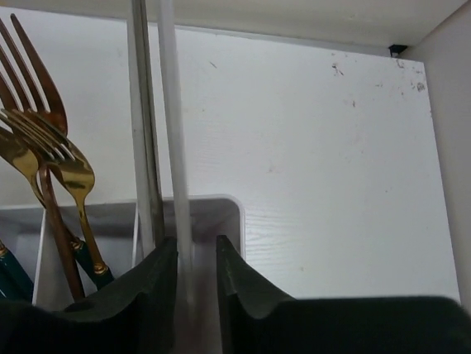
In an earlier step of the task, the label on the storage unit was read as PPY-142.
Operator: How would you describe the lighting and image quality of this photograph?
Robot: The lighting is rather dim and the image is slightly soft, with the lower edge in deep shadow.
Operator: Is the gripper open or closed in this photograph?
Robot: At least partly open
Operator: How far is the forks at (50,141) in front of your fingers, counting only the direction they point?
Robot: 0.033 metres
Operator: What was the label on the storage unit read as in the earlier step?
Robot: PPY-142
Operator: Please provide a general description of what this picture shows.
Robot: The picture shows dark gripper fingers above a white surface resembling a drawer interior, with a pale divided tray, several metallic forks and long, thin, pale pieces.
